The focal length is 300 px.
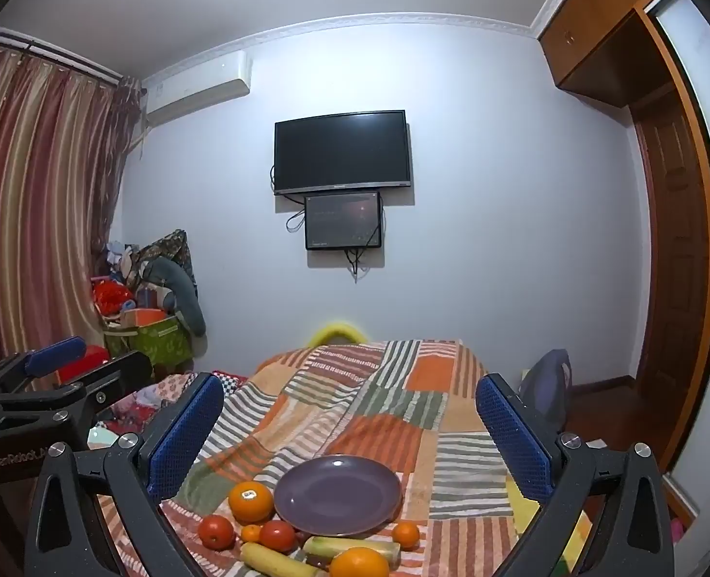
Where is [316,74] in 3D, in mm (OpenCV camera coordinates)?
(-219, -1277, 1447)

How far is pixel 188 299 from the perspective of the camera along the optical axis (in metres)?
1.59

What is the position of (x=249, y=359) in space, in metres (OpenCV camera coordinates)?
(-0.641, 0.431, 1.715)

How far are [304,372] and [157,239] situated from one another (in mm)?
1616

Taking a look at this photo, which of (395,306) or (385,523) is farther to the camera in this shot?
(395,306)

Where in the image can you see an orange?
(359, 569)

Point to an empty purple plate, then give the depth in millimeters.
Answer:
(338, 496), 379 millimeters

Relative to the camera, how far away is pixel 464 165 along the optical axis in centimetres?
142.9

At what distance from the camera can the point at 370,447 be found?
19.97 inches

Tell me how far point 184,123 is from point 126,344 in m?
1.47

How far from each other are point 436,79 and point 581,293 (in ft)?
4.97

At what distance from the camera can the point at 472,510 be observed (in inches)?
12.69

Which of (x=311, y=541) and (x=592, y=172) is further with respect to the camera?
(x=592, y=172)

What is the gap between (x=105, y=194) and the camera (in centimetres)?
146.3

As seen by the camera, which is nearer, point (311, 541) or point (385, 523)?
point (311, 541)

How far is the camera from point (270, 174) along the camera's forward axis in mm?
1558

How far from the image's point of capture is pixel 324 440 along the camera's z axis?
0.53 m

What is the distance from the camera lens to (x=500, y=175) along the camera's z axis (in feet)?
4.62

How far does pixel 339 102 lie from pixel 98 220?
1753 mm
